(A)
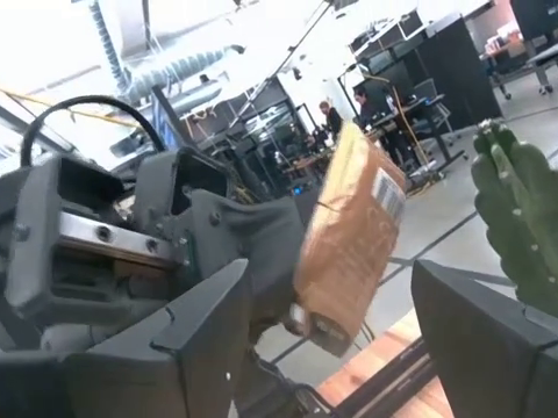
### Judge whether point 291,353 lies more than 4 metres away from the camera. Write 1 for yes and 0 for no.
0

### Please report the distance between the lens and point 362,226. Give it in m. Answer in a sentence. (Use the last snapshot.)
Seen from the camera, point 362,226 lies at a depth of 0.13 metres.

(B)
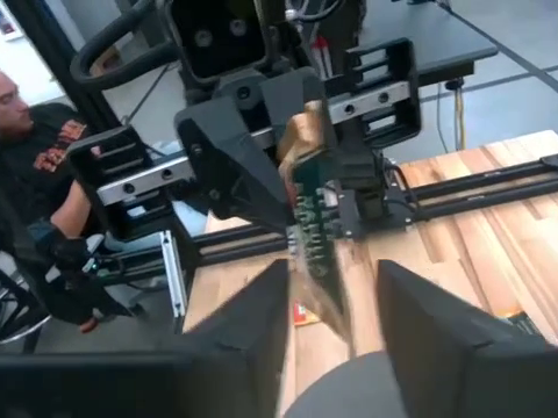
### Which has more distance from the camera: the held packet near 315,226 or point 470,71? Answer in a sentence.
Comparing how far point 470,71 and the held packet near 315,226 are from the camera, the farther is point 470,71.

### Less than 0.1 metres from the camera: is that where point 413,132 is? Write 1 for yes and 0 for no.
0

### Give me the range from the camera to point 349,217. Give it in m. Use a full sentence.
The distance from the camera to point 349,217 comes out to 0.70 metres.

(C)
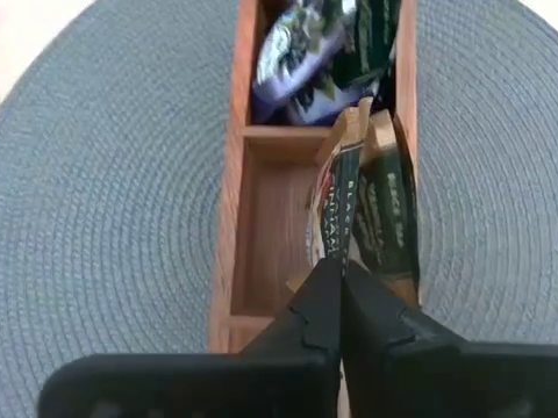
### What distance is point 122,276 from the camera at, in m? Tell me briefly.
Point 122,276 lies at roughly 0.20 metres from the camera.

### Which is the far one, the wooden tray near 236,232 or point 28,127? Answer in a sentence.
Depth comparison of the wooden tray near 236,232 and point 28,127: the farther is point 28,127.

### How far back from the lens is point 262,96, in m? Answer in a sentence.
From the viewpoint of this photo, point 262,96 is 0.16 metres away.

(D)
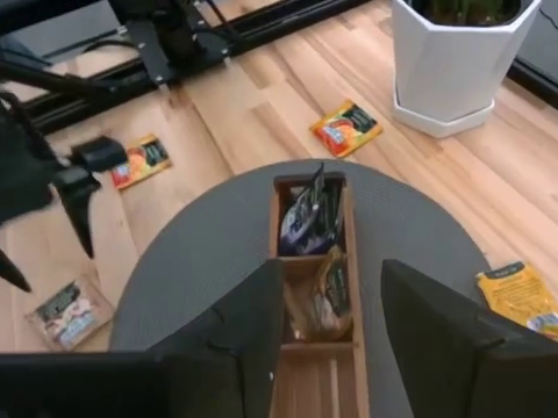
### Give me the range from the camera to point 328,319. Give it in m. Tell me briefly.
Point 328,319 sits 0.28 metres from the camera.

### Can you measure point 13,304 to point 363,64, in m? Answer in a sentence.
Measured in 3D, the distance from point 13,304 to point 363,64 is 0.54 metres.

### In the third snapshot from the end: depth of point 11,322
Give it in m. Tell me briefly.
Point 11,322 appears at a camera distance of 1.89 metres.

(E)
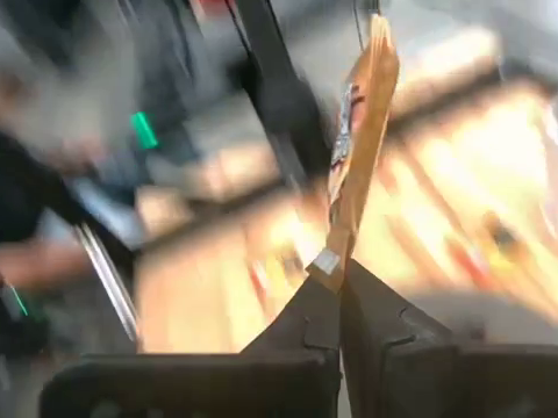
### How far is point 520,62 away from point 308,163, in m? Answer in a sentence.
Point 308,163 lies at a distance from point 520,62 of about 0.39 metres.

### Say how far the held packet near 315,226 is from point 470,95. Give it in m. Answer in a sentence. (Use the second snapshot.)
Taking depth into account, the held packet near 315,226 and point 470,95 are 2.89 metres apart.

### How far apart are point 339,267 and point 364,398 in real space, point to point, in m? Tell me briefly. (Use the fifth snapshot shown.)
The distance of point 339,267 from point 364,398 is about 0.03 metres.

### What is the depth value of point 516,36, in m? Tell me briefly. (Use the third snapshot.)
In camera coordinates, point 516,36 has a depth of 0.21 metres.

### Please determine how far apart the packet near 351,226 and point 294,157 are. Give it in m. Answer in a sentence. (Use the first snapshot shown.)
distance from the packet near 351,226 to point 294,157 is roughly 5.34 metres

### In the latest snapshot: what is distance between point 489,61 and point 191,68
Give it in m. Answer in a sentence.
Taking depth into account, point 489,61 and point 191,68 are 0.68 metres apart.

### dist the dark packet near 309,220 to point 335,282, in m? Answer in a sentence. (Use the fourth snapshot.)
The distance of the dark packet near 309,220 from point 335,282 is about 0.06 metres.

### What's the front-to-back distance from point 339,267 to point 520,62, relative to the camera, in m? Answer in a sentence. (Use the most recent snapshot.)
Relative to the camera, point 520,62 is deeper than point 339,267 by 0.51 metres.

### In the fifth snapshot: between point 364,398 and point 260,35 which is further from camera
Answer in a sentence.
Between point 364,398 and point 260,35, the one lying at greater depth is point 260,35.

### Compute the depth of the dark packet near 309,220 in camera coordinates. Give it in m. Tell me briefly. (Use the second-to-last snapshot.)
The depth of the dark packet near 309,220 is 0.33 metres.

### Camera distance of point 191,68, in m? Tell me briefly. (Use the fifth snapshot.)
Looking through the camera, point 191,68 is about 0.96 metres away.

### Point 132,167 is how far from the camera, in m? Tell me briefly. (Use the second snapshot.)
The distance between the lens and point 132,167 is 0.20 metres.

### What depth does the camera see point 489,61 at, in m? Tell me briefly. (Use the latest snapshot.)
Point 489,61 sits 0.64 metres from the camera.

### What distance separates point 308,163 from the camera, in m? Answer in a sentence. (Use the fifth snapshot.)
From where the picture was taken, point 308,163 is about 0.62 metres away.

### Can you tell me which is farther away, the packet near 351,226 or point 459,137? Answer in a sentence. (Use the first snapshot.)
Of the packet near 351,226 and point 459,137, the one farther from the camera is point 459,137.

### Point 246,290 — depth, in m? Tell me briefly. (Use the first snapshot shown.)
Point 246,290 is at a depth of 0.09 metres.

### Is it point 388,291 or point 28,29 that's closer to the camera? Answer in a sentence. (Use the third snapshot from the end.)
Of point 388,291 and point 28,29, the shallower in depth is point 388,291.

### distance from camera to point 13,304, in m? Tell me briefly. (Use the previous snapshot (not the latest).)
Looking through the camera, point 13,304 is about 0.42 metres away.

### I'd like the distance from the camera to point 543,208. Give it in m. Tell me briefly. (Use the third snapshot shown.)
Along the camera's viewing axis, point 543,208 is 0.18 metres out.

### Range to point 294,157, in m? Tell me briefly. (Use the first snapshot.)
The distance from the camera to point 294,157 is 5.41 metres.

